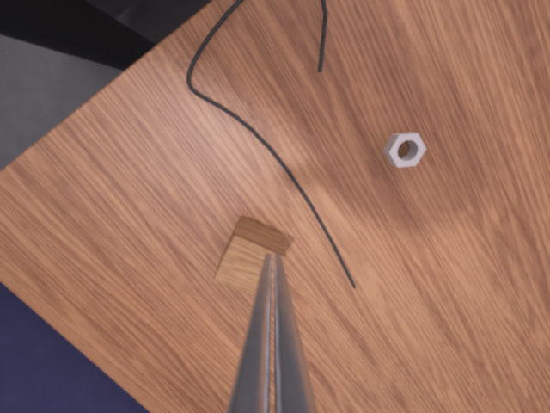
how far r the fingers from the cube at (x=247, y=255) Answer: Something like 16.4 centimeters.
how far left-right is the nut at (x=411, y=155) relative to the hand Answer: Looks like 14.2 centimeters right.
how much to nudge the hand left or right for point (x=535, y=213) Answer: Probably 30.1 centimeters right.
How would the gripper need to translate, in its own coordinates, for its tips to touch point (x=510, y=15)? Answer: 21.8 centimeters right, 13.8 centimeters up and 20.5 centimeters forward in the gripper frame.
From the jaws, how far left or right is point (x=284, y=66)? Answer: Roughly 1.1 centimeters right.
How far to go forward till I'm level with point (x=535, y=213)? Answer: Approx. 20.1 centimeters.
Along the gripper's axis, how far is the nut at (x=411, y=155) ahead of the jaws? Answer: I'd say 19.3 centimeters.
